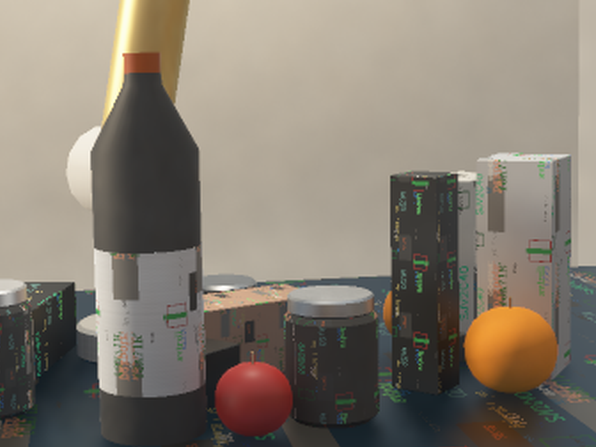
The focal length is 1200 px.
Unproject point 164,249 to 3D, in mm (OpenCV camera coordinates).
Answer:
(-105, 20, 938)

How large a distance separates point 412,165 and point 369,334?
800 millimetres

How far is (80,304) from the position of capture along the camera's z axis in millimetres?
1510

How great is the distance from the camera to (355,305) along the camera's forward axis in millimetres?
986

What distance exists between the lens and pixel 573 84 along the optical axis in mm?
1795

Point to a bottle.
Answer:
(148,266)

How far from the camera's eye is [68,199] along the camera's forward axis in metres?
1.688

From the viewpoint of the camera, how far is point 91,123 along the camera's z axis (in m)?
1.679

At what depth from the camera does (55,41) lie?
1655mm

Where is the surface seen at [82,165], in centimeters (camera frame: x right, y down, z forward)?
(-22.0, -5.9, 121.6)

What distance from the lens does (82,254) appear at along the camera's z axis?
5.583 feet

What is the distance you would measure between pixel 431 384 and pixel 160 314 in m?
0.281

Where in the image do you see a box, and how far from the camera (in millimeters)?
(424, 281), 1082 millimeters

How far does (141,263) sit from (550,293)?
0.400 m

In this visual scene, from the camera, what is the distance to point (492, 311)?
1091 mm
